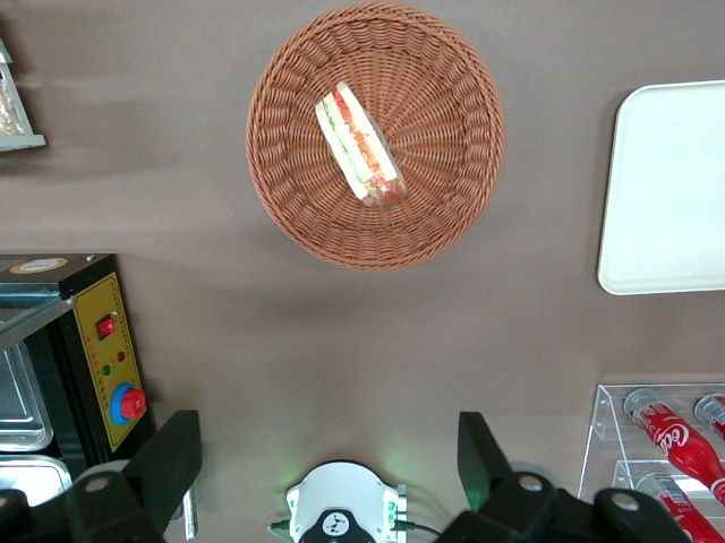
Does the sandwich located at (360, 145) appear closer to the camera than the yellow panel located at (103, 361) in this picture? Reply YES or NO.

YES

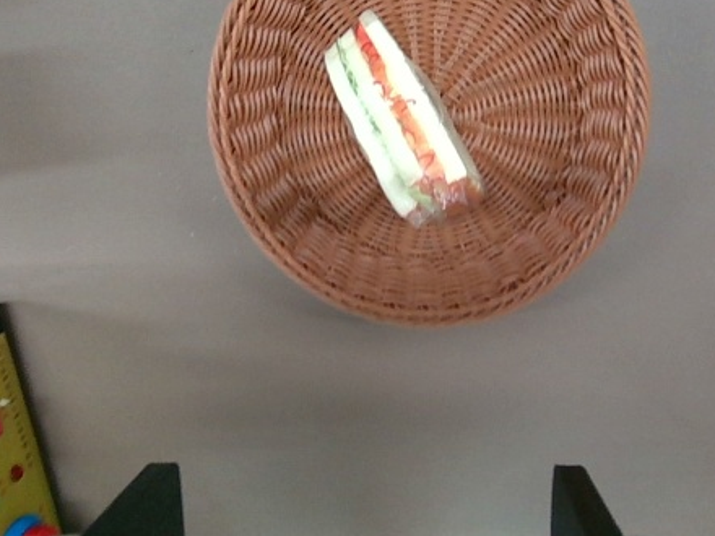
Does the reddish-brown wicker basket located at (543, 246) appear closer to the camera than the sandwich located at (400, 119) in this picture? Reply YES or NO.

NO

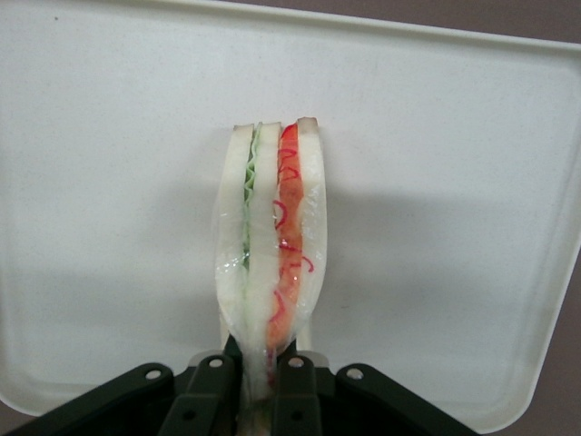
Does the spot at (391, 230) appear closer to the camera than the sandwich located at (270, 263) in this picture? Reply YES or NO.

NO

